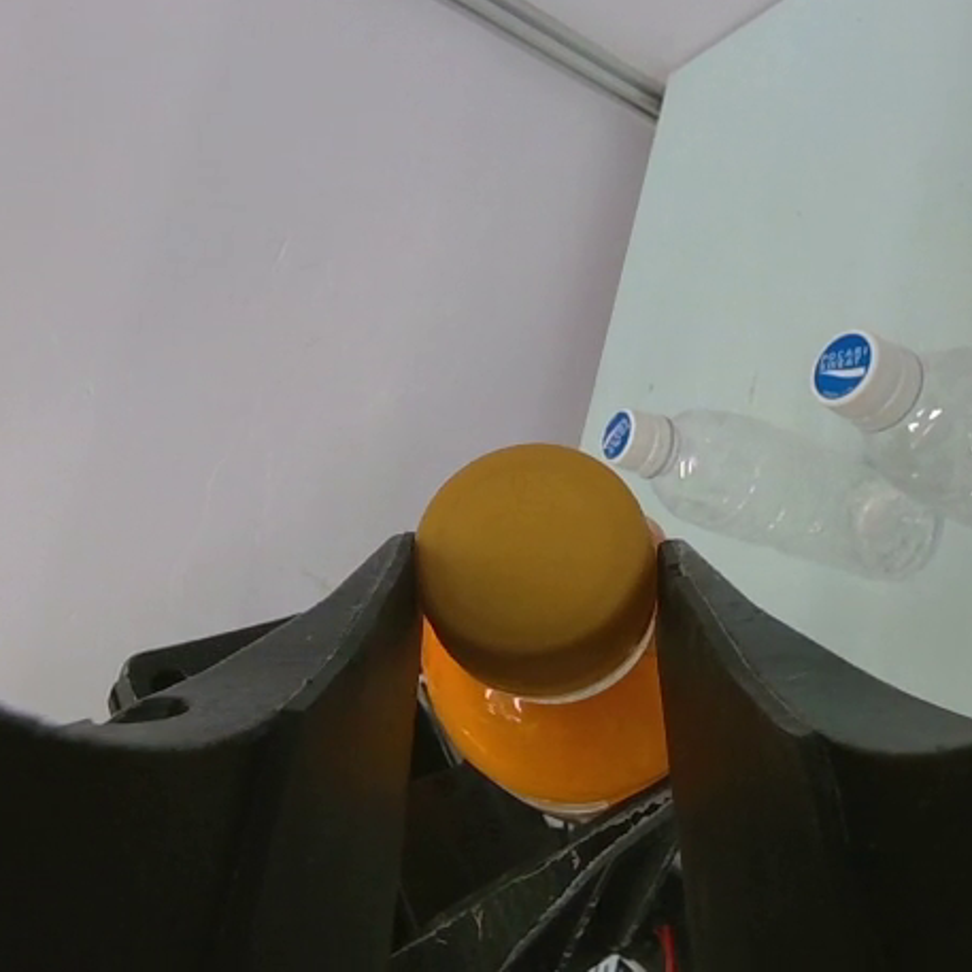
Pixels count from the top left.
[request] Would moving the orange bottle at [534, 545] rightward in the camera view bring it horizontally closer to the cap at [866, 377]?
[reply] yes
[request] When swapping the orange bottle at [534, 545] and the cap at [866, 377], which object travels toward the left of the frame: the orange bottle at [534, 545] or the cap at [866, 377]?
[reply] the cap
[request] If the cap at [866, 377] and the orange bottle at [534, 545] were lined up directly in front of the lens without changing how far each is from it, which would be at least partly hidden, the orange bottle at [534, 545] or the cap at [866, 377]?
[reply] the cap
